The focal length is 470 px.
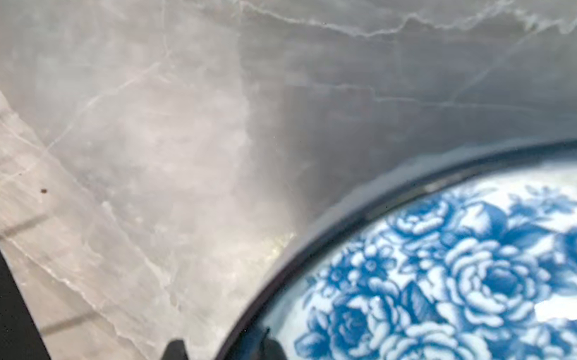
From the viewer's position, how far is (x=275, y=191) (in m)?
0.14

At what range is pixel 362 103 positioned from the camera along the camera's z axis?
12.8 cm

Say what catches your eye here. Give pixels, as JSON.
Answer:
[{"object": "blue-white floral bowl", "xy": [551, 343]}]

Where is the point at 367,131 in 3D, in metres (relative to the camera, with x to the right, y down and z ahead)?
(0.020, -0.013, 0.130)

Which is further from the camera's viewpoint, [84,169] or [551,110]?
[84,169]

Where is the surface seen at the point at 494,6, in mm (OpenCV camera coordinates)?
(48, -39, 115)

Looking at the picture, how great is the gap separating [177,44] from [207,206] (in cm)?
4.7

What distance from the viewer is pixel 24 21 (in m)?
0.13

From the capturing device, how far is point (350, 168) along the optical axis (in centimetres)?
13.4

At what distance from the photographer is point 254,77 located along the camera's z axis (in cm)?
13.0

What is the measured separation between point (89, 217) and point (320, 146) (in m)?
0.08

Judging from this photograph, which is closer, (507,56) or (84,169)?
(507,56)

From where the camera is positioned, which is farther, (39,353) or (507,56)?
(39,353)

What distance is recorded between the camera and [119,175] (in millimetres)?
147

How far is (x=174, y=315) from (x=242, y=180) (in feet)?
0.17

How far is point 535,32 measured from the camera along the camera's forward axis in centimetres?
11.6

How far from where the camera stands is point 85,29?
0.433 ft

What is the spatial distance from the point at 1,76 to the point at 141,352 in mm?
99
